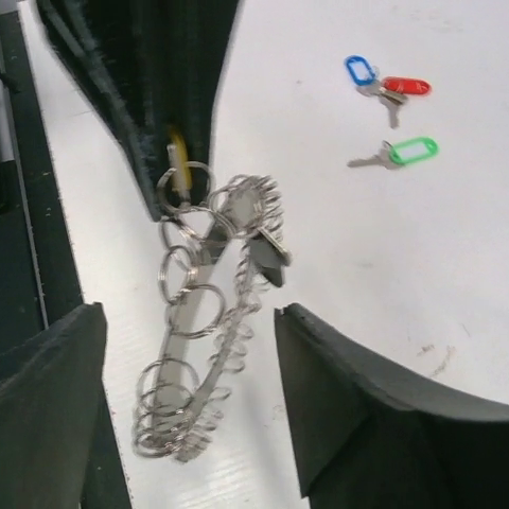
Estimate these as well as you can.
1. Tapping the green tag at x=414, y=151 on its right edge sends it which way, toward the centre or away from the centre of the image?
toward the centre
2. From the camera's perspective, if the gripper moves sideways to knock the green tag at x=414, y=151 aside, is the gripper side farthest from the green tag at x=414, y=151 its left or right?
left
